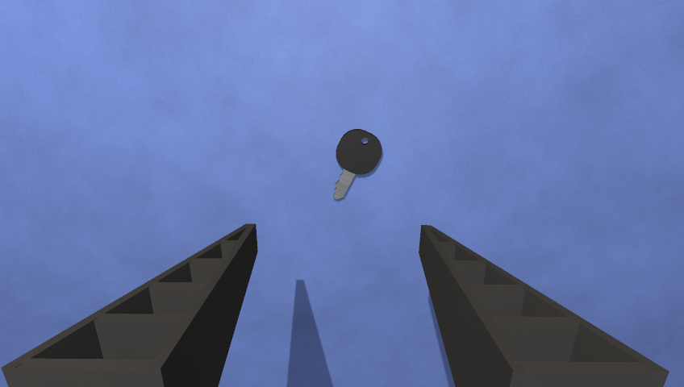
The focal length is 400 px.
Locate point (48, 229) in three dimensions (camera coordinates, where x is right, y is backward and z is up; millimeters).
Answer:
(-173, -237, -21)

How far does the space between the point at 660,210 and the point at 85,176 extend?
1.074 ft

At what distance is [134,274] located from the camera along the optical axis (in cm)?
24.9

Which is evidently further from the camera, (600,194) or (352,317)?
(352,317)

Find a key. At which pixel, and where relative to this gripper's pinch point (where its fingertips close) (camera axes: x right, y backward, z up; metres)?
(356, 157), offset (0.009, -0.048, 0.038)

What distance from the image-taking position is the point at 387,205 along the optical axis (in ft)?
0.758

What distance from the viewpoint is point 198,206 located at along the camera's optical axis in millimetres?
231

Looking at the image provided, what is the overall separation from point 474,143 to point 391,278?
9.6 centimetres

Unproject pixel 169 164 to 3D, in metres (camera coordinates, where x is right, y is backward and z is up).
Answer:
(-0.095, -0.221, 0.016)

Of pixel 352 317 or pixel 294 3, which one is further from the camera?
pixel 352 317

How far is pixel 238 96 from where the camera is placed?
0.680 feet

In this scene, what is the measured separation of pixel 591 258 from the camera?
245mm

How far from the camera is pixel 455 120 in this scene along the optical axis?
0.696ft

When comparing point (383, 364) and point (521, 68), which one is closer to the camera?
point (521, 68)

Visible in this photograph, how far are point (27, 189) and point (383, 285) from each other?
214 millimetres

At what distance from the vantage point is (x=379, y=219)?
0.235 meters

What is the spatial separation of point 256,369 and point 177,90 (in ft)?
0.629

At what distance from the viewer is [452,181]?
22.5 centimetres
